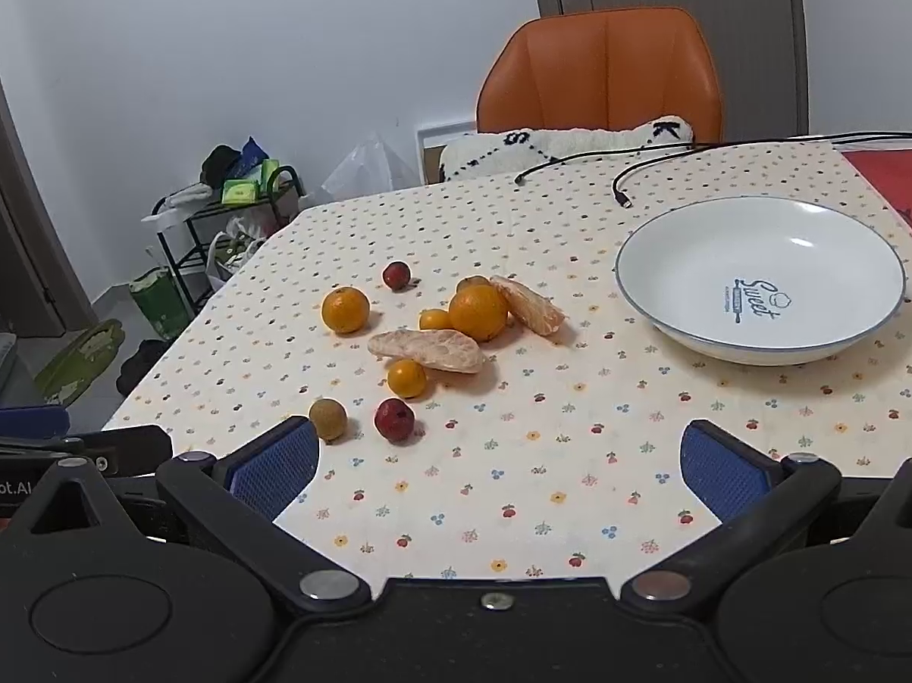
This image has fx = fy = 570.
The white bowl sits 40.0 cm from the camera.
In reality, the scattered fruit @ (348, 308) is 4.0 cm wide.
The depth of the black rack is 193.5 cm.
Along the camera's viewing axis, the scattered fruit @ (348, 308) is 45.0 cm out.
